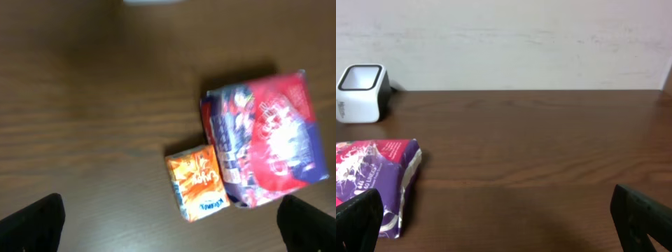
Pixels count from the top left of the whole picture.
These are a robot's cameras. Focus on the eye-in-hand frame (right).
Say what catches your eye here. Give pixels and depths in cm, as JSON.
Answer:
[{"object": "scanner", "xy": [360, 92], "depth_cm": 41.4}, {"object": "red packet", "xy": [355, 178], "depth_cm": 23.4}, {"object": "back wall", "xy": [495, 42], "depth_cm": 53.8}]

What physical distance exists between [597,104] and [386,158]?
1.581ft

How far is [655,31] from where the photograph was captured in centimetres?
56.8

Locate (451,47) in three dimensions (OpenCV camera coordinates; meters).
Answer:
(-0.126, -0.186, 0.533)

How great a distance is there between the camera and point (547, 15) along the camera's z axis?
520 millimetres

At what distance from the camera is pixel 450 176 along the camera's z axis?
333 millimetres

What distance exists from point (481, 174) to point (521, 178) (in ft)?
0.195

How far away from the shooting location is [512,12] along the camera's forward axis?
50.8cm

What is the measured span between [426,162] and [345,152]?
11.3 centimetres

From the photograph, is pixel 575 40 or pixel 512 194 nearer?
pixel 512 194

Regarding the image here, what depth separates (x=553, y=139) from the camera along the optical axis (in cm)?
42.8

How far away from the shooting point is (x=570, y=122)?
1.589 feet

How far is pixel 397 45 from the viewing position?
0.517 meters

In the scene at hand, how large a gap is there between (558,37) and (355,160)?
0.491 m

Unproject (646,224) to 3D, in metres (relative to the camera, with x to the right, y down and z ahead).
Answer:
(0.047, 0.033, 0.077)

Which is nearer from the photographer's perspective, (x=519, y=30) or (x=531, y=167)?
(x=531, y=167)

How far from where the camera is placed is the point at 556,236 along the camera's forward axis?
10.32 inches

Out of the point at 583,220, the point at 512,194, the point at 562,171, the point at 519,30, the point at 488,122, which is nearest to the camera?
the point at 583,220
